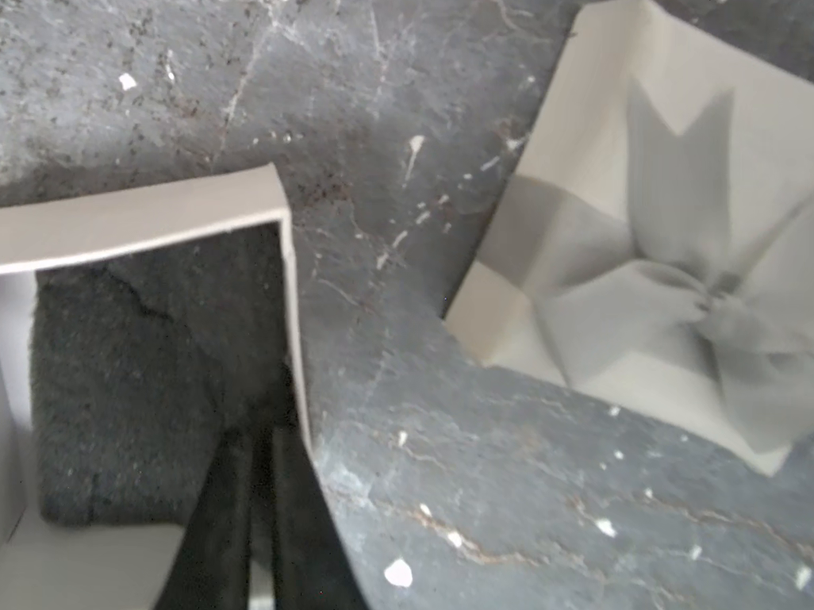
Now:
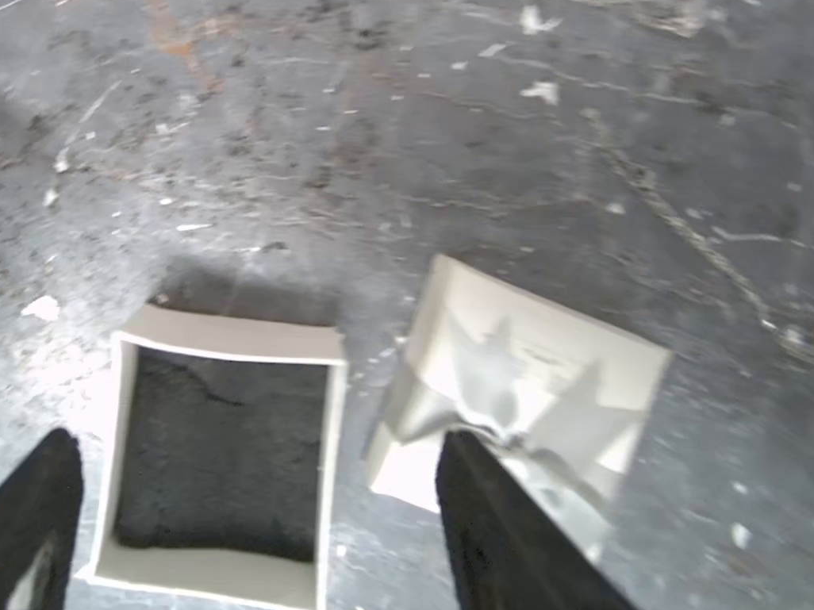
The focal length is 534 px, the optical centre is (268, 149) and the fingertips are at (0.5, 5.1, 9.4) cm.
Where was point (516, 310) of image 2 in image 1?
[742, 81]
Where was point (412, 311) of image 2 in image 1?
[534, 98]
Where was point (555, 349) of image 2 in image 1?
[794, 142]
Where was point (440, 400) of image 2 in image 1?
[605, 227]
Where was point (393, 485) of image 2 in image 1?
[508, 354]
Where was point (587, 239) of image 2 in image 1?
out of view
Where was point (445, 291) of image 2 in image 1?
[625, 53]
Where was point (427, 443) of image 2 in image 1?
[586, 291]
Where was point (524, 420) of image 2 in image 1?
[737, 252]
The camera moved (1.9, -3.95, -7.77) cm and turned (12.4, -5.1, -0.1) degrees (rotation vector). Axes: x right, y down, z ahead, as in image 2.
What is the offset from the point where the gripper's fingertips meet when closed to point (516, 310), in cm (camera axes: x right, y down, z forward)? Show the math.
In image 1: (742, 81)
Lens distortion: small
With the camera's turn undone = (742, 81) rotated by (-12.4, 5.1, 0.1) degrees = (832, 197)
Parallax in x = 832 - 516 = 316 px
Pixels from centre = 832 - 268 = 564 px
Depth = (focal length × move right - pixels from centre × move ahead) / parallax = (534 × 1.9 - 564 × (-7.77)) / 316 = (1014.6 - (-4382.28)) / 316 = 5396.88 / 316 = 17.1 cm
Right of the camera ≈ 8.0 cm
Down from the camera ≈ 4.8 cm
Offset = (right, down, depth) - fingertips = (8.0, 4.8, 17.1) - (0.5, 5.1, 9.4) = (7.5, -0.3, 7.7) cm
Between the fingers? no
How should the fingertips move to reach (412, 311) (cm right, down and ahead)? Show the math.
In image 1: (534, 98)
Lens distortion: small
With the camera's turn undone = (534, 98) rotated by (-12.4, 5.1, 0.1) degrees = (597, 215)
Parallax in x = 597 - 412 = 185 px
Pixels from centre = 597 - 268 = 329 px
Depth = (focal length × move right - pixels from centre × move ahead) / parallax = (534 × 1.9 - 329 × (-7.77)) / 185 = (1014.6 - (-2556.33)) / 185 = 3570.93 / 185 = 19.3 cm
Right of the camera ≈ 5.2 cm
Down from the camera ≈ 5.5 cm
Offset = (right, down, depth) - fingertips = (5.2, 5.5, 19.3) - (0.5, 5.1, 9.4) = (4.7, 0.4, 9.9) cm
Between the fingers? no
